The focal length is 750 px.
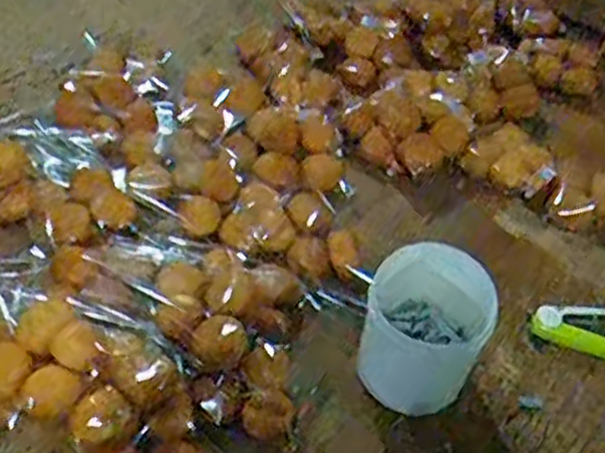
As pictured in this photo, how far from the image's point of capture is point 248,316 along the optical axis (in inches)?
28.25

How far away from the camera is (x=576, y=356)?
75.6 centimetres

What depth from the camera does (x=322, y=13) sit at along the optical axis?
42.37 inches

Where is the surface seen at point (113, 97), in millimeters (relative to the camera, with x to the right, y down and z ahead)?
(-225, -154, 908)

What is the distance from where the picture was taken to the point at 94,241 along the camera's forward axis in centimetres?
77.8

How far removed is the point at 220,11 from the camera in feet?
3.71

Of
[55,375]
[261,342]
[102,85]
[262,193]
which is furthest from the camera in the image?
[102,85]

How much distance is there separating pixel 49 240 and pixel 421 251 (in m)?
0.38

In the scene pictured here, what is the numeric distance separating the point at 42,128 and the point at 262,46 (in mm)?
307

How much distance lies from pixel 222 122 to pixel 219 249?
0.18 meters

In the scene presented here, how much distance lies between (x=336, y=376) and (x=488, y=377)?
6.06 inches

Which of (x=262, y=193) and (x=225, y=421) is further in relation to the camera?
(x=262, y=193)

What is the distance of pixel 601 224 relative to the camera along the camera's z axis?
0.86m

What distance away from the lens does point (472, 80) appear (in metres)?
1.04

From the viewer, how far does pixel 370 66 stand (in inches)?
40.27

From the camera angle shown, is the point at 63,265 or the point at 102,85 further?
the point at 102,85

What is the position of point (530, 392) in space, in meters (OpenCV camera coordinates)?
(0.225, 0.164, 0.738)

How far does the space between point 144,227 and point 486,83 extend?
519 millimetres

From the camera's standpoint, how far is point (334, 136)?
35.11 inches

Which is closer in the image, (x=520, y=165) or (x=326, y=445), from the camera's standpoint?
(x=326, y=445)

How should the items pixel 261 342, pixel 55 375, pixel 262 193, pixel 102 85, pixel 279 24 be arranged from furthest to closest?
pixel 279 24, pixel 102 85, pixel 262 193, pixel 261 342, pixel 55 375

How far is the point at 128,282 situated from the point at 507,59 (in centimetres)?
59.8

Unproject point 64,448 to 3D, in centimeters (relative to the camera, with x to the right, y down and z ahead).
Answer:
(-19.6, 18.3, 62.8)
